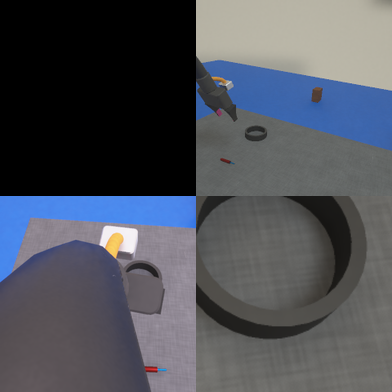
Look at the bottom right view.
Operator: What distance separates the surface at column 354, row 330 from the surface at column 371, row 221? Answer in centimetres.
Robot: around 6.5 centimetres
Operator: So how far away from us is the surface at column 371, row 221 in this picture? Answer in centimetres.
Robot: around 26.7 centimetres
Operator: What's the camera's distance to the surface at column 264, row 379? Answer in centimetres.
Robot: around 22.2 centimetres
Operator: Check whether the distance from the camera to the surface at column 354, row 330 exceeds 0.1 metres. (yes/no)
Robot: yes
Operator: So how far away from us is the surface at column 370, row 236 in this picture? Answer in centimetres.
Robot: around 26.4 centimetres
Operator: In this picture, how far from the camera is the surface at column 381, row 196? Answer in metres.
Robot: around 0.275 metres
